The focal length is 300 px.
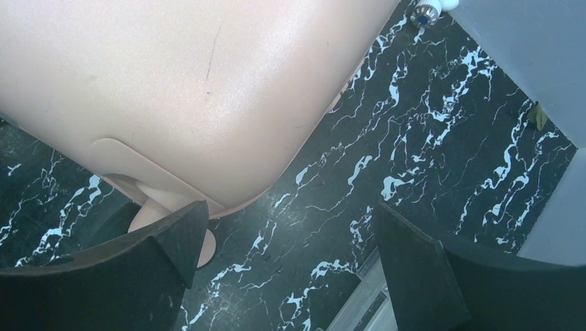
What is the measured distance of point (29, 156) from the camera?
327mm

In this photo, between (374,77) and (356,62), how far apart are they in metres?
0.241

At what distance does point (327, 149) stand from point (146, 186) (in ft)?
0.931

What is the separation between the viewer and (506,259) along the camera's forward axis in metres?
0.073

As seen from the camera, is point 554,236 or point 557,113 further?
point 557,113

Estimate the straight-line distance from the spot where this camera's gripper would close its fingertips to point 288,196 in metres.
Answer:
0.242

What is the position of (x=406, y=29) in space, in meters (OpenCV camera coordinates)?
(0.173, -0.214, 0.455)

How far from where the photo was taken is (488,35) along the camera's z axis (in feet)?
1.554

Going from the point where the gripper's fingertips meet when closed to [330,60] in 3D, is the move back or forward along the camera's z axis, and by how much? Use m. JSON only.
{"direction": "forward", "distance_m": 0.033}

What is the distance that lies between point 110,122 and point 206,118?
45 mm

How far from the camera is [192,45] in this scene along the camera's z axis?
15.0 cm

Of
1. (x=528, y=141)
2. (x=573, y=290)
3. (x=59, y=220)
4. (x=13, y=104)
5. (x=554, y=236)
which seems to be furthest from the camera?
(x=528, y=141)

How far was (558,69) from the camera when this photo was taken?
1.465ft

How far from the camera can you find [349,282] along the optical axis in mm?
399

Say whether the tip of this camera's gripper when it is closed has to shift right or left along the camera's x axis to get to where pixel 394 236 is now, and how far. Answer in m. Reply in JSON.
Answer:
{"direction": "right", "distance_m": 0.041}

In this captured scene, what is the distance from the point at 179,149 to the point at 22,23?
0.286ft

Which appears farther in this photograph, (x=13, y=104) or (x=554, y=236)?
(x=554, y=236)

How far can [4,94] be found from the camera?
14.6 cm

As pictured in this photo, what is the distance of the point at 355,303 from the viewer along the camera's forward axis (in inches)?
14.56

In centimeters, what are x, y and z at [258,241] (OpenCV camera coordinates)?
(-4.4, 9.1, 37.7)

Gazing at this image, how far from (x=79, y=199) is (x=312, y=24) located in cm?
32.3

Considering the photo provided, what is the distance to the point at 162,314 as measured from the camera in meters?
0.098

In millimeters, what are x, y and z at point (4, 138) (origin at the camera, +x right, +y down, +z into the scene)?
(-315, -33, 323)

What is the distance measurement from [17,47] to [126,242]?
0.115 m

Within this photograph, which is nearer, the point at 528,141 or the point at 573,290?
the point at 573,290

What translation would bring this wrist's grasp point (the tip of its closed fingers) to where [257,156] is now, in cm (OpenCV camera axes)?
(-1.8, -2.6, 1.8)

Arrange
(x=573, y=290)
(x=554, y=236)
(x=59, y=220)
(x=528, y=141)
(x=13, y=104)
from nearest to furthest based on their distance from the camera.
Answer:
1. (x=573, y=290)
2. (x=13, y=104)
3. (x=59, y=220)
4. (x=554, y=236)
5. (x=528, y=141)
